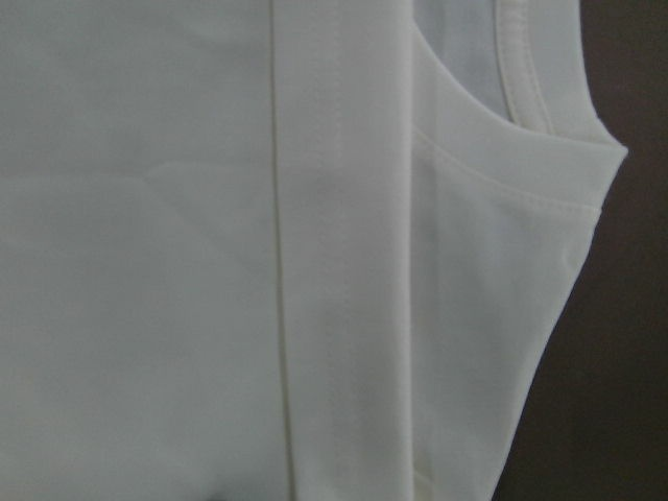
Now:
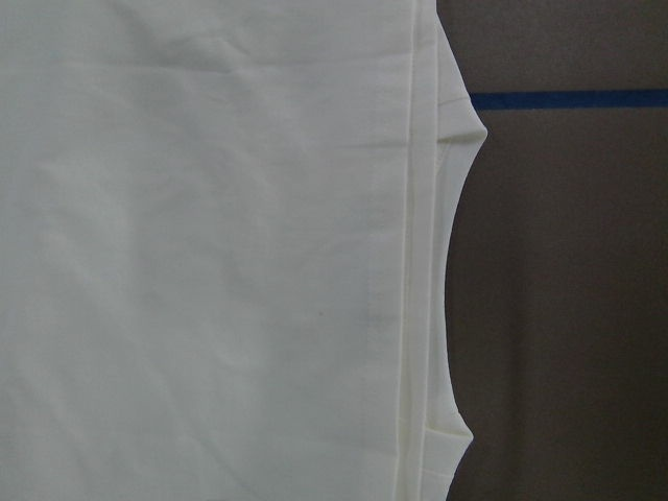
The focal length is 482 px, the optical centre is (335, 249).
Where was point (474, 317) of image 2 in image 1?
out of view
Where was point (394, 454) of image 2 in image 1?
[505, 184]
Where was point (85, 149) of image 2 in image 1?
out of view
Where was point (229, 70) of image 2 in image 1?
out of view
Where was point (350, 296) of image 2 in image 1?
out of view
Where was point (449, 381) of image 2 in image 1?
[584, 68]
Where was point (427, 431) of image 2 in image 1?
[557, 145]
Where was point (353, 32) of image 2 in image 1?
out of view
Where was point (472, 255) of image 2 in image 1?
out of view
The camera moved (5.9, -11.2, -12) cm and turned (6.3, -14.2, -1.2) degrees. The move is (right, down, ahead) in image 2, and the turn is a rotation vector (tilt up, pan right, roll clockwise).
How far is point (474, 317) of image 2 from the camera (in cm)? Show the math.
Same point in image 1: out of view, so can't triangulate
Estimated depth ≈ 26.2 cm
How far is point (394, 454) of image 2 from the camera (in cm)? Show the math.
Same point in image 1: (505, 184)
Lens distortion: small
Without the rotation = (505, 184) rotated by (-6.3, 14.2, 1.2) degrees = (654, 238)
Disparity in x = 654 - 394 = 260 px
Pixels from centre = 654 - 335 = 319 px
Depth = (focal length * move right - pixels from centre * move ahead) / disparity = (482 * 5.9 - 319 * (-12)) / 260 = (2843.8 - (-3828)) / 260 = 6671.8 / 260 = 25.7 cm
